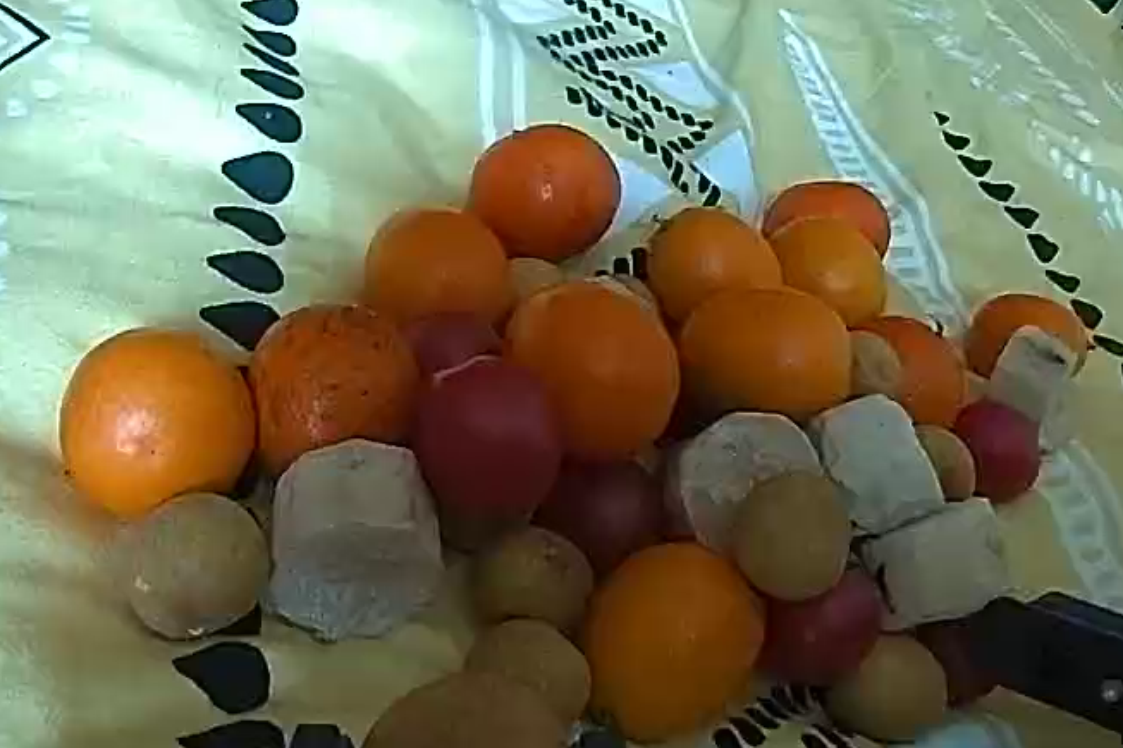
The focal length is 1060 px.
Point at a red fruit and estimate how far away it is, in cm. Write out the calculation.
Pixel: (489, 430)
Opposite edges: (486, 356), (486, 515)
Size in pixels = 515 - 356 = 159 px
Real size ~ 2.9 cm
Depth = focal length * real size / size in pixels = 1060 * 2.9 / 159 = 19.3 cm
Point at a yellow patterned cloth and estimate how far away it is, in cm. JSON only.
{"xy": [135, 66], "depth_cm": 25.5}
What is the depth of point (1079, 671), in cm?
18.0
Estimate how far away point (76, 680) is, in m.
0.156
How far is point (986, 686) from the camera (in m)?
0.215
